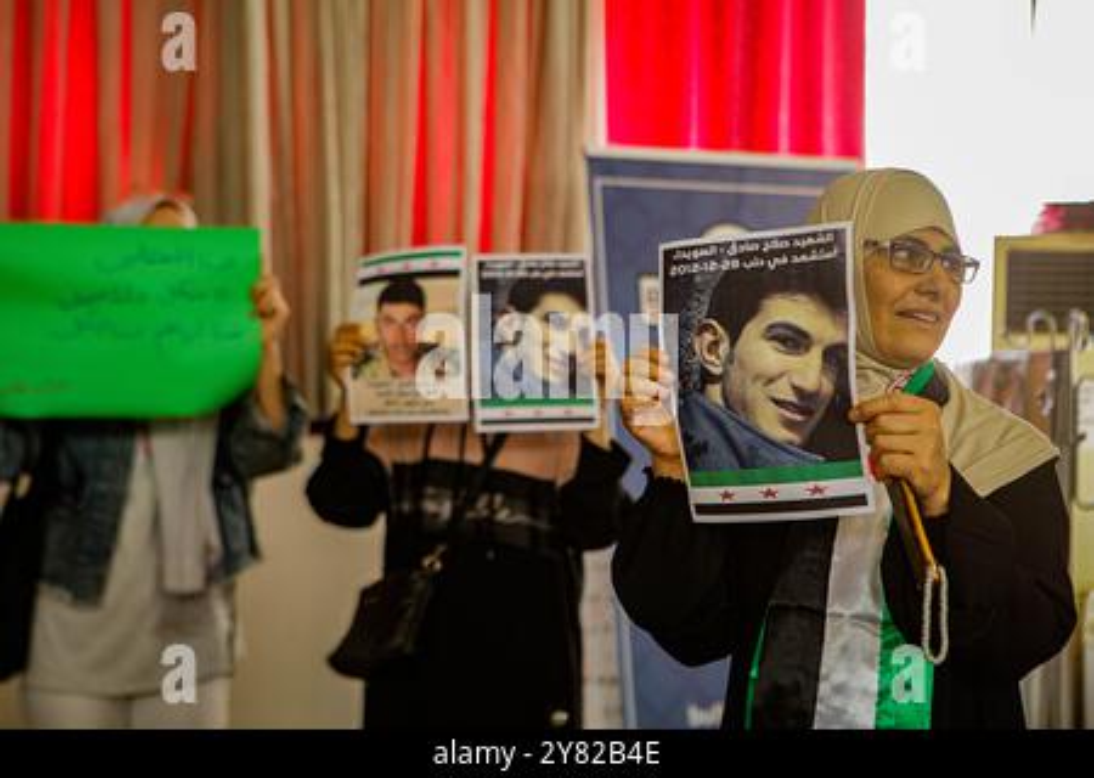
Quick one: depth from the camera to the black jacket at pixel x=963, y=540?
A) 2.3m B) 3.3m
A
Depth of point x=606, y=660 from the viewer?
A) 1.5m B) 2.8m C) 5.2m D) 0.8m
B
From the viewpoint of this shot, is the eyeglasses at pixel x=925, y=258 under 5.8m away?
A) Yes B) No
A
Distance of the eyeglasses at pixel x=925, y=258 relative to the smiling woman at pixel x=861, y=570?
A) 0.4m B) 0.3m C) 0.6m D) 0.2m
A
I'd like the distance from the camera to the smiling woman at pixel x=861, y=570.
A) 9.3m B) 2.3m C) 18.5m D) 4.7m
B
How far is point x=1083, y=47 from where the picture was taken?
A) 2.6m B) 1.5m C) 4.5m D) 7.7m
A
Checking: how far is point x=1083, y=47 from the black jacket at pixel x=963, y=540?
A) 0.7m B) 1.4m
A
